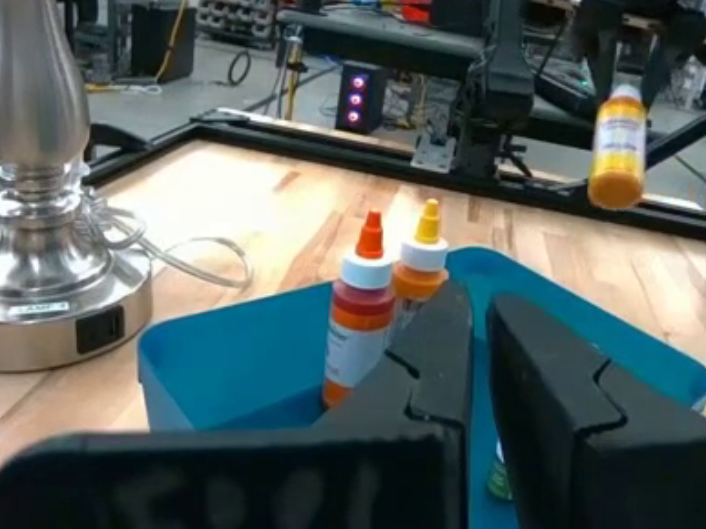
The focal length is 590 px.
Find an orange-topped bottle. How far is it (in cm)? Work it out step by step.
Location: (363, 298)
Edge pixels: (330, 306), (390, 313)
Size in pixels = sqrt((390 - 330)^2 + (313 - 306)^2) = 60 px
Physical size: about 3.4 cm
Distance = focal length * physical size / size in pixels = 590 * 3.4 / 60 = 33.4 cm
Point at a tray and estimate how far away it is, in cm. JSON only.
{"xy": [230, 358], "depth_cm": 32.9}
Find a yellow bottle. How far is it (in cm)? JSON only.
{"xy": [615, 181], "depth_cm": 42.1}
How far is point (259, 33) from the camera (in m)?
4.744
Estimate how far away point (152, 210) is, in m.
0.640
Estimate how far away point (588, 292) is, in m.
0.645
